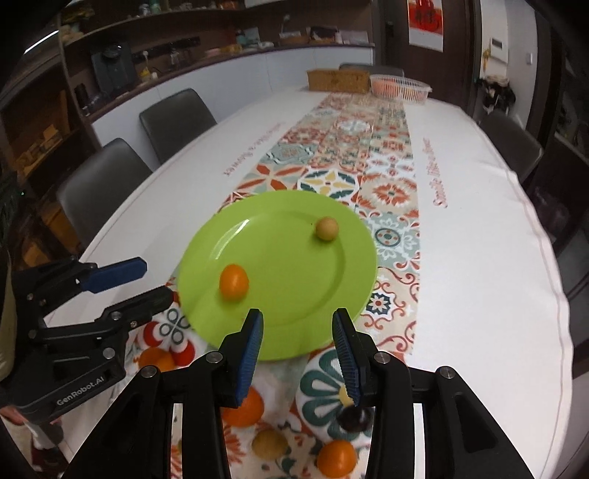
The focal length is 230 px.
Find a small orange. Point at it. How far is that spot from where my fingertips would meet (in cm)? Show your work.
Where the fingertips would meet: at (299, 316), depth ≈ 12.9 cm
Small orange: at (234, 283), depth ≈ 21.4 cm
Forward = object depth − fingertip depth = 21.4 − 12.9 = 8.5 cm
Right of the fingertips ≈ -6.3 cm
Down from the fingertips ≈ -0.8 cm
Straight-line distance = √(forward² + right² + down²) = √(8.5² + (-6.3)² + (-0.8)²) = 10.6 cm
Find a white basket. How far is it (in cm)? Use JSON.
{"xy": [391, 87], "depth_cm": 64.9}
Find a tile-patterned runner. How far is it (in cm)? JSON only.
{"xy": [348, 152], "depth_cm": 40.1}
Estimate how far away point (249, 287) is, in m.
0.234
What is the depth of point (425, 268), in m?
0.230
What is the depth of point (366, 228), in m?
0.246
